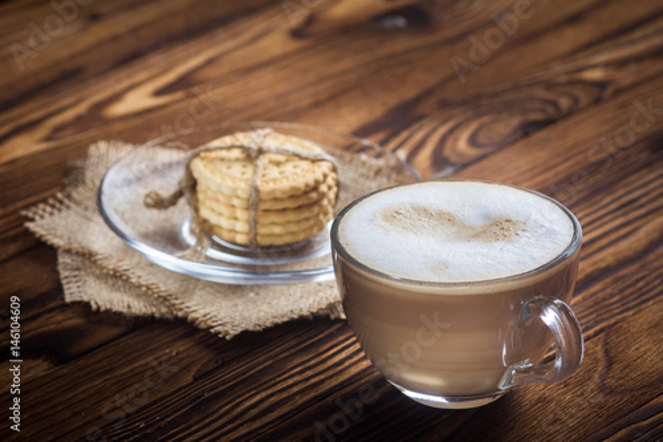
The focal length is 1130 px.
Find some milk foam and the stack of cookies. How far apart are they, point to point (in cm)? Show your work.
Milk foam: pixel (455, 232), depth ≈ 42.4 cm
Stack of cookies: pixel (276, 186), depth ≈ 52.6 cm
Difference across the image ≈ 7.5 cm
Depth difference = 52.6 - 42.4 = 10.2 cm
Distance = √(difference across the image² + depth difference²) = √(7.5² + 10.2²) = 12.7 cm
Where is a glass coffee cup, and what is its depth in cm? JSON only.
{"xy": [459, 287], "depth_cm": 39.4}
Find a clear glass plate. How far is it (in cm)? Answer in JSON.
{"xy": [223, 255], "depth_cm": 53.6}
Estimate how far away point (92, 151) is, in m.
0.62
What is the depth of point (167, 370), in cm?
44.9
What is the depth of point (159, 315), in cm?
48.0
